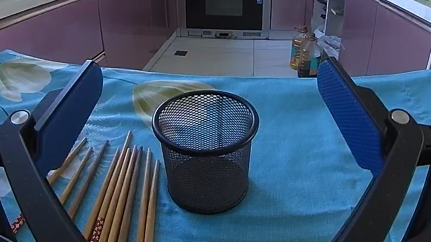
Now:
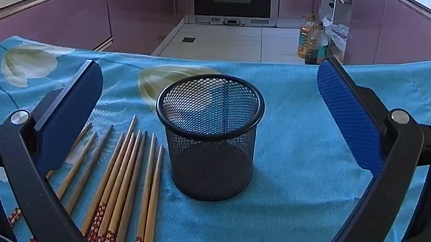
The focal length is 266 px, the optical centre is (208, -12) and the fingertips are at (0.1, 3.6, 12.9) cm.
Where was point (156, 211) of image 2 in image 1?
[153, 225]
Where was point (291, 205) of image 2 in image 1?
[287, 216]
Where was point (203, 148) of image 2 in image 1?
[199, 163]
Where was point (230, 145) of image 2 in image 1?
[226, 159]
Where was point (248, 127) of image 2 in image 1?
[243, 142]
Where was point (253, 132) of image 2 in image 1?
[249, 146]
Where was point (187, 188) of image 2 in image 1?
[184, 202]
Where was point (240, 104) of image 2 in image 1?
[235, 119]
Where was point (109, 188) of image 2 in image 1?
[106, 202]
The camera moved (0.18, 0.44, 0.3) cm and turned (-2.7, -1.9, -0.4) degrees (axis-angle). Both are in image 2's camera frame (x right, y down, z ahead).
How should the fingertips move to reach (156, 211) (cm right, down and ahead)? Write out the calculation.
In image 1: (153, 225)
Lens distortion: too large to triangulate
Depth by eye ~ 16.9 cm
Right of the camera ~ -4.6 cm
Down from the camera ~ 19.7 cm
Offset = (right, down, depth) - fingertips = (-4.6, 19.7, 16.9) - (0.1, 3.6, 12.9) = (-4.7, 16.1, 4.0) cm
Between the fingers? no
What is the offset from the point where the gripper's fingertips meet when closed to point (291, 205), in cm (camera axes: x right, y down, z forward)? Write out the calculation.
In image 1: (287, 216)
Lens distortion: too large to triangulate
Depth by eye ~ 16.9 cm
Right of the camera ~ 7.4 cm
Down from the camera ~ 19.4 cm
Offset = (right, down, depth) - fingertips = (7.4, 19.4, 16.9) - (0.1, 3.6, 12.9) = (7.3, 15.8, 4.0) cm
Between the fingers? no
